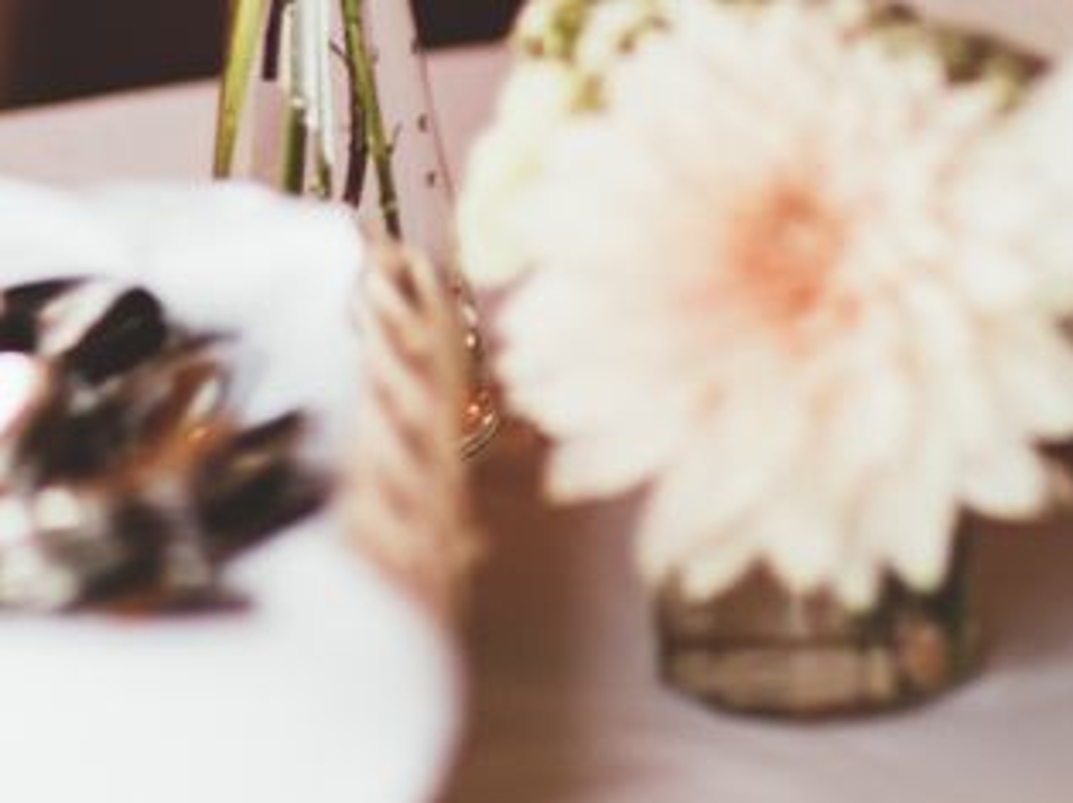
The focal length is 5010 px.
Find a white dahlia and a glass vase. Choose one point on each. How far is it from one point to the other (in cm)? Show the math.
White dahlia: at (784, 305), depth: about 93.0 cm
Glass vase: at (329, 5), depth: about 112.8 cm
Gap across the image: about 11.8 cm
Depth gap = 112.8 - 93.0 = 19.8 cm
Straight-line distance = sqrt(gap across the image^2 + depth gap^2) = sqrt(11.8^2 + 19.8^2) = 23.0 cm
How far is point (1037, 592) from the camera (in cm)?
105.5
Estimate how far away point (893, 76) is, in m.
0.946
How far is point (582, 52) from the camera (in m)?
0.971
